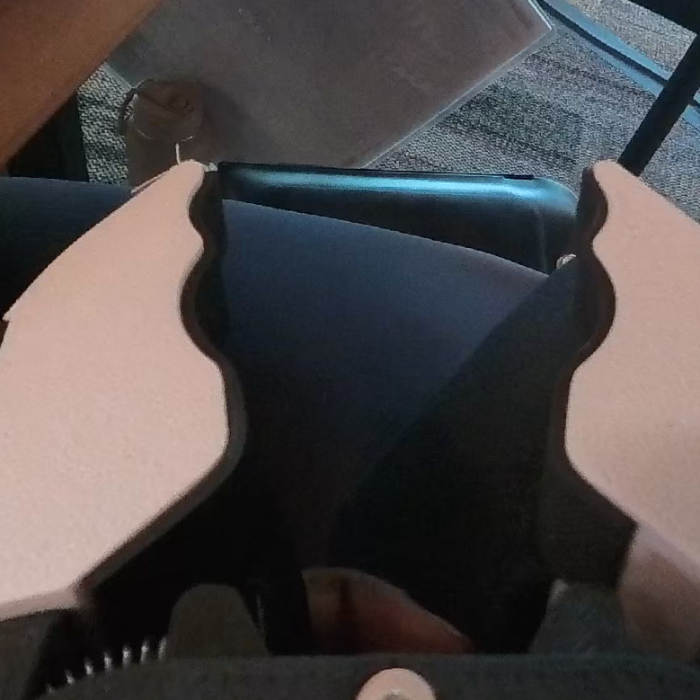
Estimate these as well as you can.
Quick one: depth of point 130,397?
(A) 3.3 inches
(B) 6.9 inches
(A) 3.3 inches
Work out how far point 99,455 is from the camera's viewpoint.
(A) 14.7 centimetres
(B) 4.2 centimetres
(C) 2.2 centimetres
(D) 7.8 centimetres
(D) 7.8 centimetres
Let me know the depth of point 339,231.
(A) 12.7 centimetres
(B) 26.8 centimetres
(B) 26.8 centimetres
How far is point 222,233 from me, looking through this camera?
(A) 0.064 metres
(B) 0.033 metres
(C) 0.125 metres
(C) 0.125 metres
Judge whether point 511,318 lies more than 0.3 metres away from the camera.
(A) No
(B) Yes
(A) No
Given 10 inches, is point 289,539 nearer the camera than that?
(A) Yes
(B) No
(A) Yes
